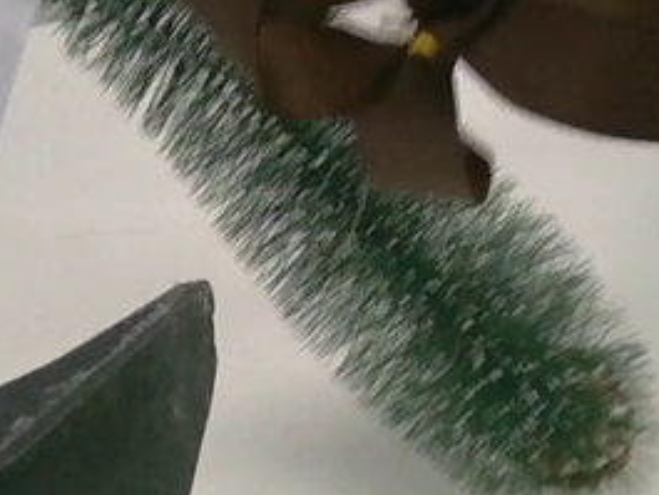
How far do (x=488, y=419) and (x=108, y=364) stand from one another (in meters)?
0.326

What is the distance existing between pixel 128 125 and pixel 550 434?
1.705 ft

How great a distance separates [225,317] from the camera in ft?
2.341

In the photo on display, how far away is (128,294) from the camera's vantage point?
765mm

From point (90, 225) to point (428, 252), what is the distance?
48.7 cm

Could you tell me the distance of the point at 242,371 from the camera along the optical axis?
690 millimetres

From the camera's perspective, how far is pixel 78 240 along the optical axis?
31.92 inches

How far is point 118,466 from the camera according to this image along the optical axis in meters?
0.113

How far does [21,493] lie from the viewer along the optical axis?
0.090 metres

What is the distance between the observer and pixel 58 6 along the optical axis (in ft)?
1.100

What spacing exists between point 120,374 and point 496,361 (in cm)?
30.6

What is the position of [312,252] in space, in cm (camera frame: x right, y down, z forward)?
(-0.6, 0.1, 36.5)

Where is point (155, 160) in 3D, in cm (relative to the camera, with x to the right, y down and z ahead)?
(-13.8, -7.1, 80.4)

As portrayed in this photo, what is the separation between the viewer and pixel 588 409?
0.434m

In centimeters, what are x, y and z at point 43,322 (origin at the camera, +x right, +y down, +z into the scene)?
(-21.9, 5.6, 79.4)

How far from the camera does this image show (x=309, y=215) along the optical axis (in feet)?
1.183
